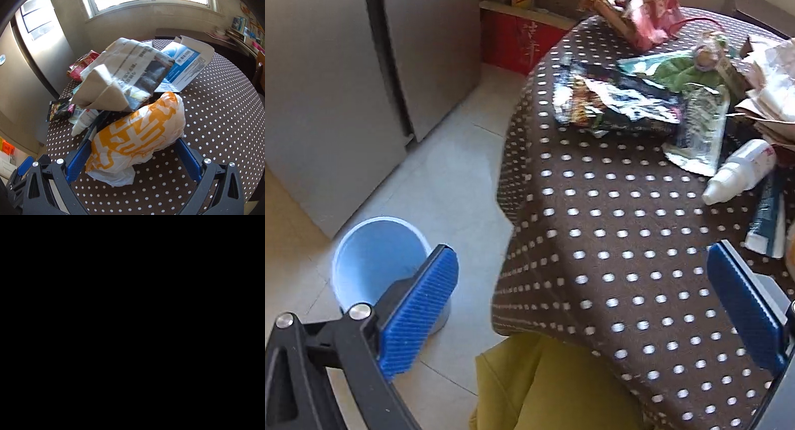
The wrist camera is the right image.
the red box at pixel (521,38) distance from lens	45.5 inches
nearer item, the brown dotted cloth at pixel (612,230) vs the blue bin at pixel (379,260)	the brown dotted cloth
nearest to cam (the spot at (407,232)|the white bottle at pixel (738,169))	the white bottle at pixel (738,169)
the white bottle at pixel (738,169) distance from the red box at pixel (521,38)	48.9 inches
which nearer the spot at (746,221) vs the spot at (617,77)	the spot at (746,221)
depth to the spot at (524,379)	12.7 inches
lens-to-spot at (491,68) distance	52.6 inches
